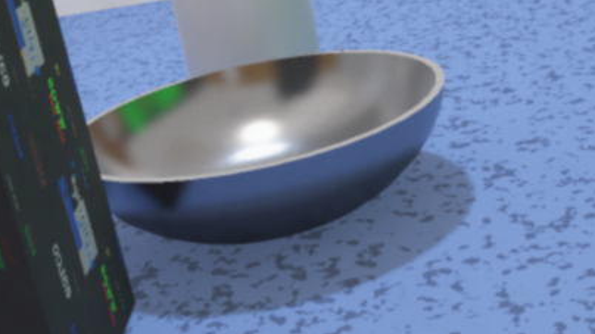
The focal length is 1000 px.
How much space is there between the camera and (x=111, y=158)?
0.40 meters

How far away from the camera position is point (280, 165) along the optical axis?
0.30 metres

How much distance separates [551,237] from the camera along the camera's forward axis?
1.031ft

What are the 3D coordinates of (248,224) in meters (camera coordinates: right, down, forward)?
(-0.016, 0.018, 0.321)

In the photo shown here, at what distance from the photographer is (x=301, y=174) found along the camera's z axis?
1.013 ft

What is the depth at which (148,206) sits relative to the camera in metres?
0.32

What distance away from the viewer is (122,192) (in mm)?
322

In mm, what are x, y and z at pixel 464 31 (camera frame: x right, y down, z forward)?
(99, -80, 590)

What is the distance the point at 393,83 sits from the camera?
40.5cm

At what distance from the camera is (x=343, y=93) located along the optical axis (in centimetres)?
42.4

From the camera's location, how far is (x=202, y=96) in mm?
433

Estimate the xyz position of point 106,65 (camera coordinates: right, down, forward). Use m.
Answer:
(-0.132, -0.071, 0.697)
